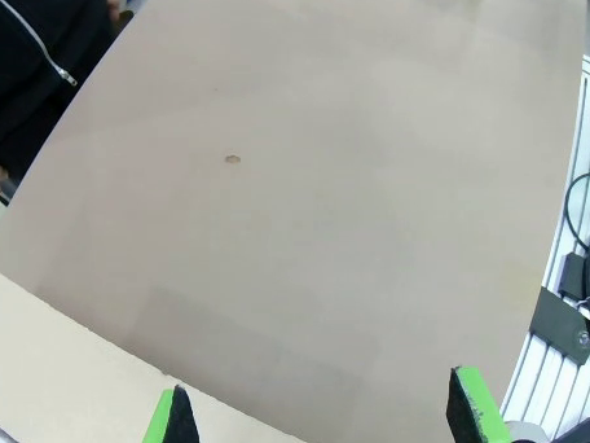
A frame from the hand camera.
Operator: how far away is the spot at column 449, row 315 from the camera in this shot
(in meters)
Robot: 0.438 m
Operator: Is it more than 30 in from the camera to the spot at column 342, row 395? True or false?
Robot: False
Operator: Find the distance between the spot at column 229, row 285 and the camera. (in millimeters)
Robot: 458 mm
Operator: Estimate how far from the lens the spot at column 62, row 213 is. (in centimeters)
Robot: 49.6 cm
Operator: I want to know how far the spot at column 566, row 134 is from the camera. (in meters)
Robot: 0.501 m
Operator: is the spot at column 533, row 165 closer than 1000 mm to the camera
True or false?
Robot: True
